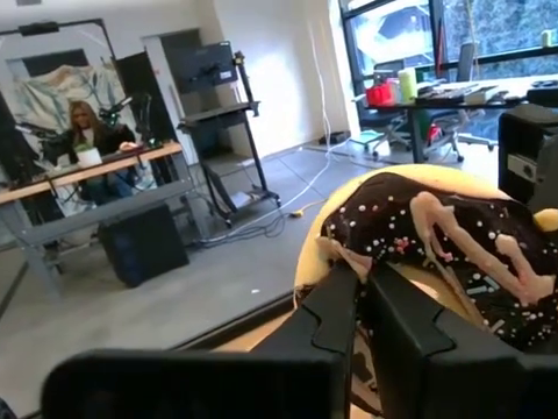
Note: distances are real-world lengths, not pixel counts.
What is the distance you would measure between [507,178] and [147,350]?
21.4cm

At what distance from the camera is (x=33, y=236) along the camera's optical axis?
2651 mm

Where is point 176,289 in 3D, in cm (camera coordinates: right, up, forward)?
(-68.6, -53.8, 260.7)

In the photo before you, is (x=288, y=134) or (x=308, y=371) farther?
(x=288, y=134)

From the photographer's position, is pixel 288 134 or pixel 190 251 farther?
pixel 288 134

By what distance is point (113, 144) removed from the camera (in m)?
3.60

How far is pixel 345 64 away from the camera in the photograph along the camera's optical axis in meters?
5.26

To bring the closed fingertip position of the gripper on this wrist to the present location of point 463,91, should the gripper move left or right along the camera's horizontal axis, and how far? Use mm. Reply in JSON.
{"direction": "right", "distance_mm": 1215}

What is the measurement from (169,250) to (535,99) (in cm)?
260.0

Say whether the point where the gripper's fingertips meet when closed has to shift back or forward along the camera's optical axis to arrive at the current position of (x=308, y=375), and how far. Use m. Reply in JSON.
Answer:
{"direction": "back", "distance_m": 0.074}

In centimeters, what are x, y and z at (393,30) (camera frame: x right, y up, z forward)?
(143.3, 222.9, 458.9)

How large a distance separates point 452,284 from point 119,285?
9.970ft

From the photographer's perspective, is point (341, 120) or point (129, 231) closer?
point (129, 231)

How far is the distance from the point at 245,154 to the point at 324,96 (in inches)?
61.51

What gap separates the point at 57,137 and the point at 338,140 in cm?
376.3

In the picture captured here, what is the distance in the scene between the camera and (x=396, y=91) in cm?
294.7

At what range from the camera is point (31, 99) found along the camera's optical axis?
3557 mm

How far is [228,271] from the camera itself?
2696mm

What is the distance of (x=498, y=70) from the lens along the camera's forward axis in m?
3.61

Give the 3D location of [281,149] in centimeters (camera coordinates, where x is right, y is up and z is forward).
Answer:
(5.8, 89.4, 567.3)

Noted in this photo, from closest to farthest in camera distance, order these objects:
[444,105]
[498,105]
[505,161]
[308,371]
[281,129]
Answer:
1. [308,371]
2. [505,161]
3. [498,105]
4. [444,105]
5. [281,129]

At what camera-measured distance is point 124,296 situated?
2.66 meters

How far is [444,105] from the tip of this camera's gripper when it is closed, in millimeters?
2656

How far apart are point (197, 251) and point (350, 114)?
11.102ft

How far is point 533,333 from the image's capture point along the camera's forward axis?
0.318 ft

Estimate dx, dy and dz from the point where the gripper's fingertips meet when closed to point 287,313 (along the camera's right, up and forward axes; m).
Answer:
(-0.007, -0.125, 0.419)

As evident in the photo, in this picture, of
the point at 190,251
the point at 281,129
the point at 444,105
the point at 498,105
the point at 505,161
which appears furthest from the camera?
the point at 281,129
